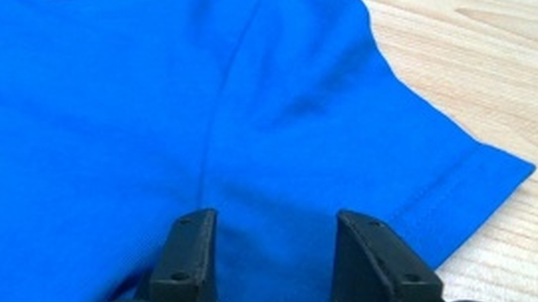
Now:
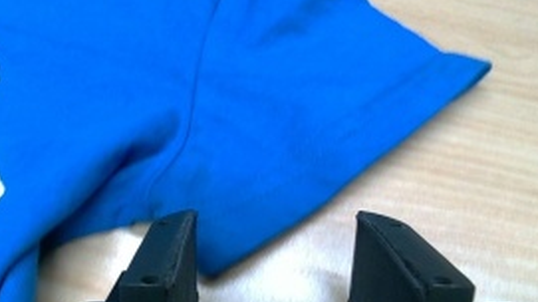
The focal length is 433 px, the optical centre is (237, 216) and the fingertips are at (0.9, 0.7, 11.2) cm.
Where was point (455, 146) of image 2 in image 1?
[495, 267]
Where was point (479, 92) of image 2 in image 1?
[519, 197]
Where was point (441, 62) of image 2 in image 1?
[479, 157]
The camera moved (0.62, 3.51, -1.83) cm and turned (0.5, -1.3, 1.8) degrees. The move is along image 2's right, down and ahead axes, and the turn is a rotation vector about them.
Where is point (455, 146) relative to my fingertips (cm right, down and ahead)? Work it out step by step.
Same point in image 1: (495, 267)
Lens distortion: small
With the camera's turn undone = (495, 267) rotated by (-0.5, 1.3, -1.8) degrees = (510, 263)
Parallax in y = 263 - 146 = 117 px
Pixels from centre = 263 - 216 = 47 px
Depth = (focal length * move down - pixels from centre * move ahead) / parallax = (433 * 3.51 - 47 * (-1.83)) / 117 = (1519.83 - (-86.01)) / 117 = 1605.84 / 117 = 13.7 cm
Right of the camera = (x - centre x) * depth / focal length = (455 - 237) * 13.7 / 433 = 6.9 cm
Down from the camera = (y - centre y) * depth / focal length = (146 - 216) * 13.7 / 433 = -2.2 cm
From the fingertips = (right, down, depth) - fingertips = (6.9, -2.2, 13.7) - (0.9, 0.7, 11.2) = (6.0, -2.9, 2.5) cm
Between the fingers? no
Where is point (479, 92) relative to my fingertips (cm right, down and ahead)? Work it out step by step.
Same point in image 1: (519, 197)
Lens distortion: small
With the camera's turn undone = (519, 197) rotated by (-0.5, 1.3, -1.8) degrees = (532, 191)
Parallax in y = 191 - 92 = 99 px
Pixels from centre = 191 - 216 = -25 px
Depth = (focal length * move down - pixels from centre * move ahead) / parallax = (433 * 3.51 - (-25) * (-1.83)) / 99 = (1519.83 - 45.75) / 99 = 1474.08 / 99 = 14.9 cm
Right of the camera = (x - centre x) * depth / focal length = (479 - 237) * 14.9 / 433 = 8.3 cm
Down from the camera = (y - centre y) * depth / focal length = (92 - 216) * 14.9 / 433 = -4.3 cm
From the fingertips = (right, down, depth) - fingertips = (8.3, -4.3, 14.9) - (0.9, 0.7, 11.2) = (7.4, -5.0, 3.7) cm
Between the fingers? no
